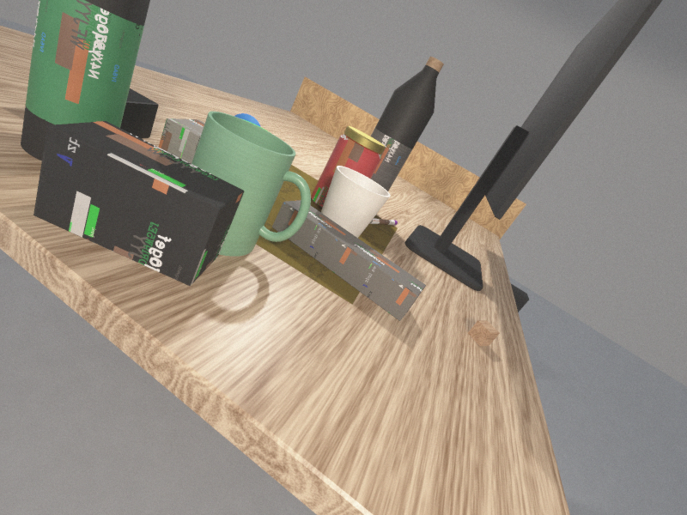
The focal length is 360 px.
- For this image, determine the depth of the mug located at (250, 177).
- 321 millimeters
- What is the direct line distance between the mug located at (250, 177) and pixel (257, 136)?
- 85 millimeters
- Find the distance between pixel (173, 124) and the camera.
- 401 millimeters
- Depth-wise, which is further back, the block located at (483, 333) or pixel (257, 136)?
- the block located at (483, 333)
